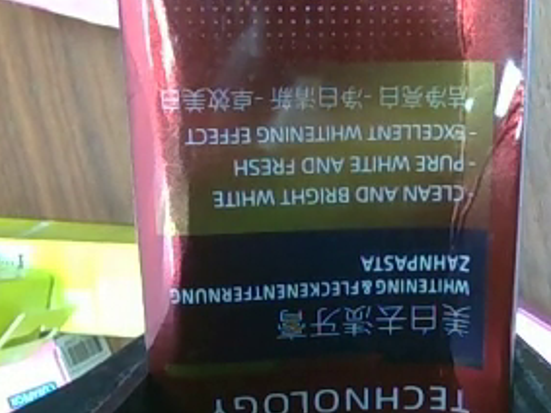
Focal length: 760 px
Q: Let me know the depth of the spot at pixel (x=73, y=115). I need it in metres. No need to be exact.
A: 0.34 m.
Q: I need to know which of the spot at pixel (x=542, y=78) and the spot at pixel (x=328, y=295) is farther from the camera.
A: The spot at pixel (x=542, y=78).
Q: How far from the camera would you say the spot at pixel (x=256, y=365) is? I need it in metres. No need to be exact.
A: 0.11 m.
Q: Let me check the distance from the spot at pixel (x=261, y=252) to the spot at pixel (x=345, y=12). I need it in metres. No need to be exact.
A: 0.03 m.
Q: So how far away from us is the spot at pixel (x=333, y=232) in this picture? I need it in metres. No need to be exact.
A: 0.10 m.
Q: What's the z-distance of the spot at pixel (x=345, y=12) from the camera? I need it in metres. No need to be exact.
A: 0.10 m.
